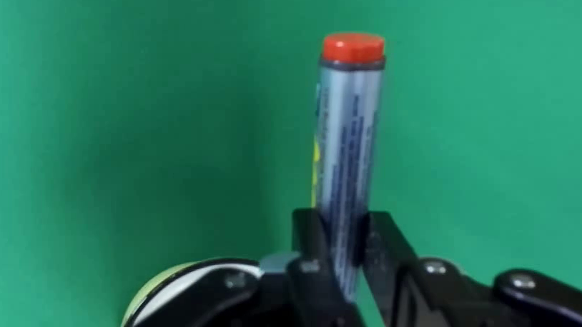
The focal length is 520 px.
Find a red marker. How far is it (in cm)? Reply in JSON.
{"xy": [352, 120], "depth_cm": 14.9}
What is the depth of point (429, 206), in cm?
34.7
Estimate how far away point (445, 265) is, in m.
0.130
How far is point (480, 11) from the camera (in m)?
0.371
